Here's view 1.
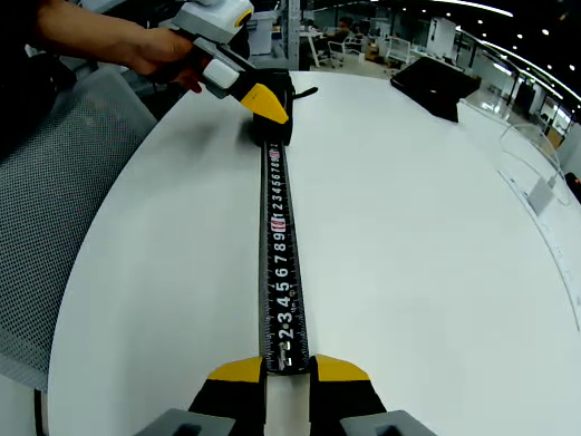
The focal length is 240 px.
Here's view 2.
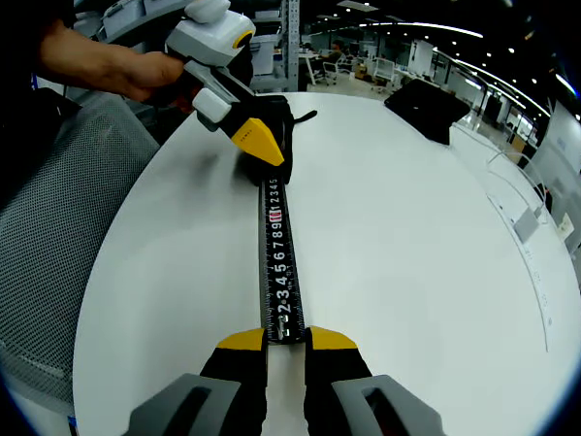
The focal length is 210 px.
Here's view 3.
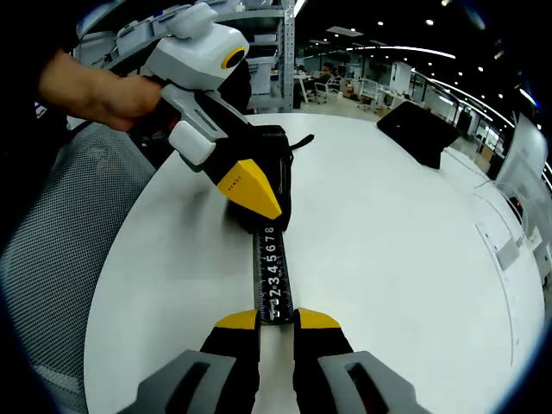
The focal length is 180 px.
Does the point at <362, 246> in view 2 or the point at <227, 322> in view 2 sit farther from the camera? That would be the point at <362, 246> in view 2.
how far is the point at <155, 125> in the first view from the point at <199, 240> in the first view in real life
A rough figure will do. Approximately 31 centimetres.
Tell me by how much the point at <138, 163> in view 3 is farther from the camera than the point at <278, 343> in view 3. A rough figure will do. About 14 centimetres further away.
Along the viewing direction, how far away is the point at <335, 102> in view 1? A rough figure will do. It's roughly 38 centimetres from the lens.
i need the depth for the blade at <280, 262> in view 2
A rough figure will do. 14 centimetres, roughly.
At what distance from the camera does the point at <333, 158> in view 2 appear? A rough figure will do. The point at <333, 158> in view 2 sits about 26 centimetres away.
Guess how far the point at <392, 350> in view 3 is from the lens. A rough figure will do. Around 10 centimetres.
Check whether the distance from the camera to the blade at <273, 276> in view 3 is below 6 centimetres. nope
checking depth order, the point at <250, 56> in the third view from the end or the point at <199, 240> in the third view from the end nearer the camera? Closer: the point at <199, 240> in the third view from the end
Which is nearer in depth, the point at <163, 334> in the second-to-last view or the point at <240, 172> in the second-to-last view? Going with the point at <163, 334> in the second-to-last view.
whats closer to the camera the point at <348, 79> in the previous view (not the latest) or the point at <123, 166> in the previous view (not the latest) Should be the point at <123, 166> in the previous view (not the latest).
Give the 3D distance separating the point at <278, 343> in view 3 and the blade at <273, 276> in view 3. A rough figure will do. Looks like 5 centimetres.
